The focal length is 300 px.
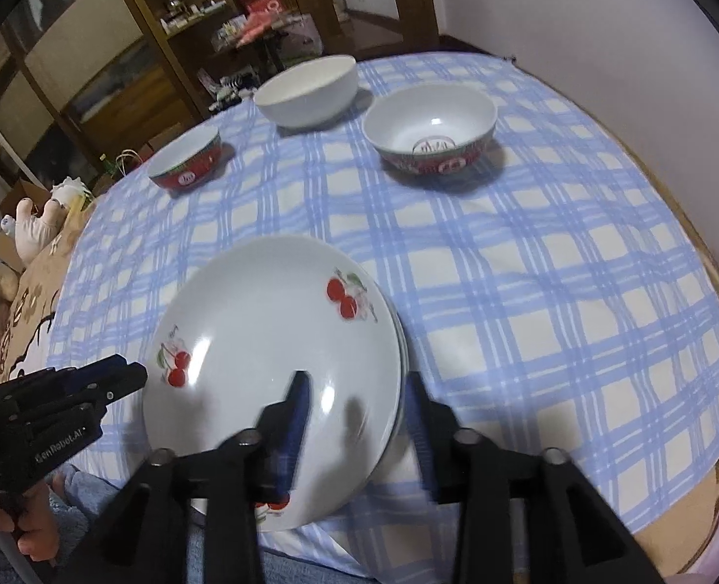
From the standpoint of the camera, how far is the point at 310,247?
0.622ft

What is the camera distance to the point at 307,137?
312mm

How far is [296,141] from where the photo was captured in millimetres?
309

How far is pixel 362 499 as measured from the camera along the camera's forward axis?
5.52 inches

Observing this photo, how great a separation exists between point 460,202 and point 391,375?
145 millimetres

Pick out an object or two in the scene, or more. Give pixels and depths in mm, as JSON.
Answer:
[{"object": "round table", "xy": [554, 291], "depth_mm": 164}, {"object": "red patterned bowl", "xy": [186, 162], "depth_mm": 287}, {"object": "large white bowl", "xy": [306, 95], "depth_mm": 268}]

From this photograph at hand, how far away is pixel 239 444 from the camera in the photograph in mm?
70

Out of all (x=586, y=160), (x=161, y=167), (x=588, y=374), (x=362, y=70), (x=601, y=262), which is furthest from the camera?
(x=362, y=70)

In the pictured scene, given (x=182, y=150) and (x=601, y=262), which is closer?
(x=601, y=262)

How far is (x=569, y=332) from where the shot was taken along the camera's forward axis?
0.149 m

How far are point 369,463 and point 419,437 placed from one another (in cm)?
5.6

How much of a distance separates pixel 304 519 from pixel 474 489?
0.105 meters

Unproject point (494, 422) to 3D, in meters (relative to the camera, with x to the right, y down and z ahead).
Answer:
(0.072, 0.069, 0.139)

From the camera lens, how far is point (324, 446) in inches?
6.09

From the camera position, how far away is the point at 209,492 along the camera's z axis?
0.051m

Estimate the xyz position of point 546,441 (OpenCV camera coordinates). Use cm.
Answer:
(10.0, 7.9, 12.4)

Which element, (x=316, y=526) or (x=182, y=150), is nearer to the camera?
(x=316, y=526)

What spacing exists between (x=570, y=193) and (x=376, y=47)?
2.041 m
